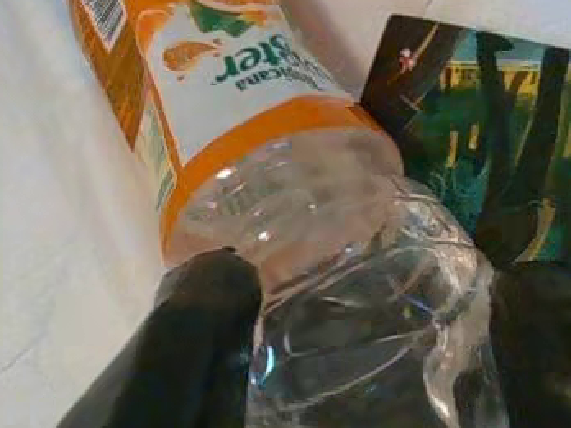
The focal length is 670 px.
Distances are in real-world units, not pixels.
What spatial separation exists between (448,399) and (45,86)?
20.7 cm

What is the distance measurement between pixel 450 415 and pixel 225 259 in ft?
0.152

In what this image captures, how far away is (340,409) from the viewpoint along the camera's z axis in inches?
4.55

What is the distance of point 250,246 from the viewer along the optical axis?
0.417 feet

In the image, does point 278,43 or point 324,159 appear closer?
point 324,159

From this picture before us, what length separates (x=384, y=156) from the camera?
14.2 cm

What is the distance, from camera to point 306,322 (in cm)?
11.8

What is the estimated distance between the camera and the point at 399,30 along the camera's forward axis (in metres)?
0.171

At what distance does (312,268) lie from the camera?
121mm

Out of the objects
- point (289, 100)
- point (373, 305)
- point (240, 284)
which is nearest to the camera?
point (240, 284)

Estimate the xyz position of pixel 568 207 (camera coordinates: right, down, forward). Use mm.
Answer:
(59, -1, 135)

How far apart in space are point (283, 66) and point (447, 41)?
0.137 ft

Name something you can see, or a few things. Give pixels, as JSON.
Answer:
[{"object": "clear plastic bottle", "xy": [228, 66]}]

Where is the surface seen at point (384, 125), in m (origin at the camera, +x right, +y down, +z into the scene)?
(0.025, -0.022, 0.164)

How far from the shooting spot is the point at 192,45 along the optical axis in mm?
156

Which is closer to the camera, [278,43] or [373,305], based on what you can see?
[373,305]

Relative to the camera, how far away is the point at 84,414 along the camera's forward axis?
6.8cm

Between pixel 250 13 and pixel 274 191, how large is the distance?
5.5 centimetres
